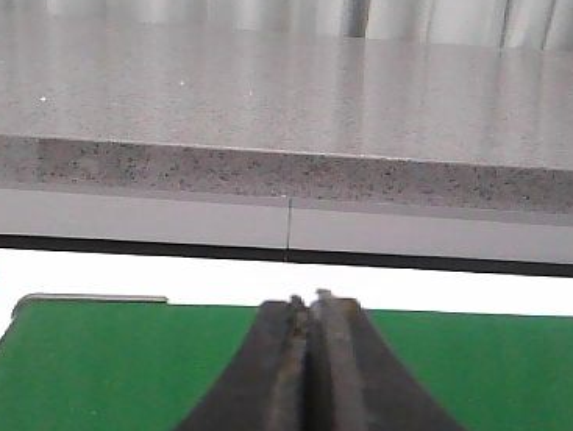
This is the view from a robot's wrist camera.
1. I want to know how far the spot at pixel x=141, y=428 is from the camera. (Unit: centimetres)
That's 32.1 centimetres.
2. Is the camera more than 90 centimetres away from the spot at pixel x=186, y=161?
No.
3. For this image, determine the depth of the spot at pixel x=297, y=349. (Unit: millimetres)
110 millimetres, roughly.
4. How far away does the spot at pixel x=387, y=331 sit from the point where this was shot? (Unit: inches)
15.8 inches from the camera.
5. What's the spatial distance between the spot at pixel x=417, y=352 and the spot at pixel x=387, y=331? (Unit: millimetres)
approx 21 millimetres
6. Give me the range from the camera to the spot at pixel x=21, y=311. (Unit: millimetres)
About 401 millimetres from the camera.
